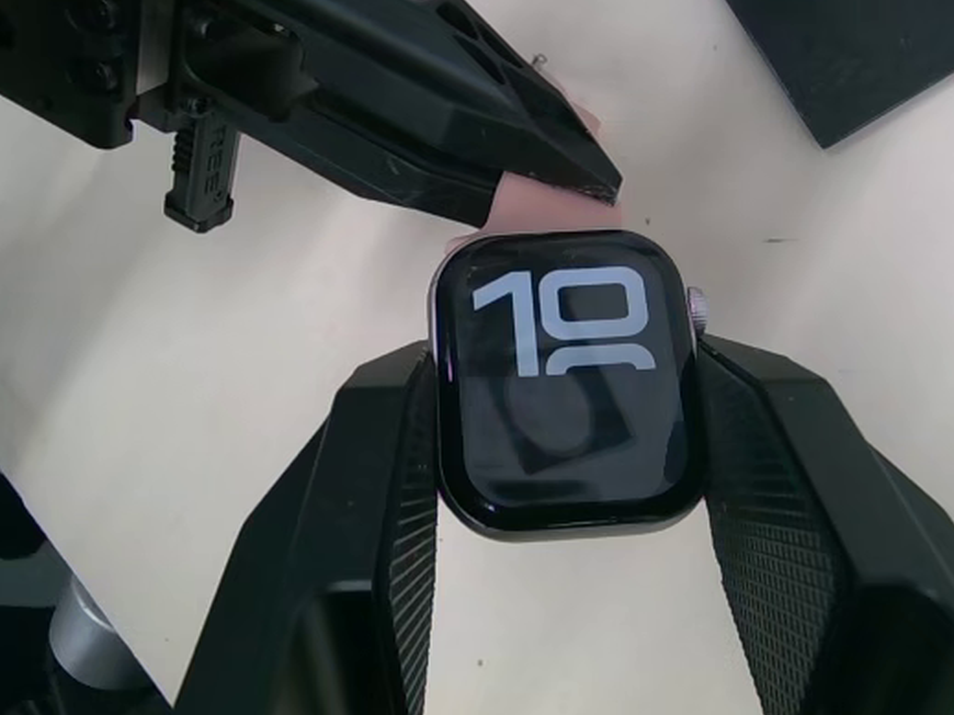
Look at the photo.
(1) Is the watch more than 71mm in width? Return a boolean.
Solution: False
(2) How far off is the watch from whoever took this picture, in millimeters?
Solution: Approx. 91mm.
